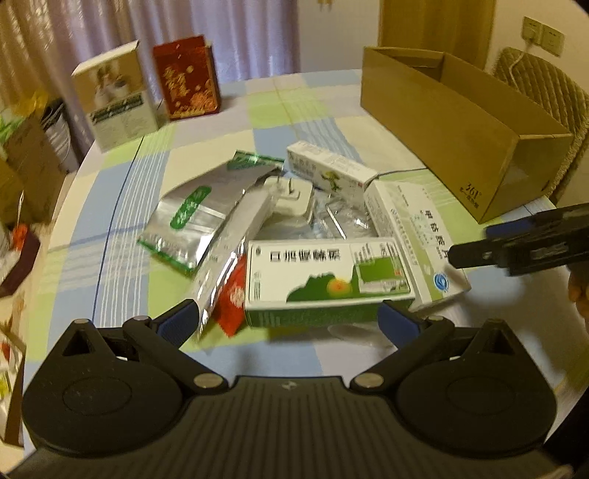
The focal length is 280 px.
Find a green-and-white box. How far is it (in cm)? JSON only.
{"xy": [299, 282], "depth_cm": 17.6}
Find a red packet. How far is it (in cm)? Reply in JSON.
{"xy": [230, 313], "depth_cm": 21.6}
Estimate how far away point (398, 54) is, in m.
0.408
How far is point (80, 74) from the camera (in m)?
0.311
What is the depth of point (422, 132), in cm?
34.0
